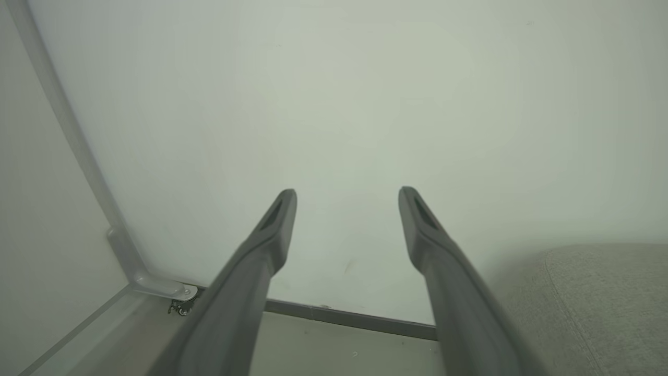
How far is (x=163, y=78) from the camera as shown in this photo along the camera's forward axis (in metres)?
0.441

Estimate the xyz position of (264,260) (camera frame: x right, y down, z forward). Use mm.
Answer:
(-21, 23, 78)

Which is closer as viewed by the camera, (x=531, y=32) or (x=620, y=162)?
(x=531, y=32)

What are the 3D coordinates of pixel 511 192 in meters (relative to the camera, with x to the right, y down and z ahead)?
(0.258, 0.009, 0.372)

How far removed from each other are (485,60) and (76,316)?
0.921 m

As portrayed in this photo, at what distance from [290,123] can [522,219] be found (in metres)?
0.388

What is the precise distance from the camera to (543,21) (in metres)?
0.274

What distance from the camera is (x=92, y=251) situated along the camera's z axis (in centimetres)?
58.7

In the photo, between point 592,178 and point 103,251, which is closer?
point 592,178

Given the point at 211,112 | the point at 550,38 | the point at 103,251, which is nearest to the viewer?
the point at 550,38

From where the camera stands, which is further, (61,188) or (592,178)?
(61,188)

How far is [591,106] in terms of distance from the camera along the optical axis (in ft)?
0.973

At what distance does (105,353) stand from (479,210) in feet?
2.865

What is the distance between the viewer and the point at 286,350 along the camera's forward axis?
0.568 meters

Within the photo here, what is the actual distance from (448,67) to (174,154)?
507 mm

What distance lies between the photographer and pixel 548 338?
0.257 metres

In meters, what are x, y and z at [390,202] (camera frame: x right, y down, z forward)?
(0.096, 0.028, 0.435)

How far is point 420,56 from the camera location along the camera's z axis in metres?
0.325

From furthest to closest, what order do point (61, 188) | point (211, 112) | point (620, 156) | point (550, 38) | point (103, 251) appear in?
point (103, 251) → point (61, 188) → point (211, 112) → point (620, 156) → point (550, 38)

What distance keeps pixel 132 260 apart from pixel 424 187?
0.743 meters

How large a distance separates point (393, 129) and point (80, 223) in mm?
707

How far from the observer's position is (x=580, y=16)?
0.262 meters

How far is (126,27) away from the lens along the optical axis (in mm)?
414
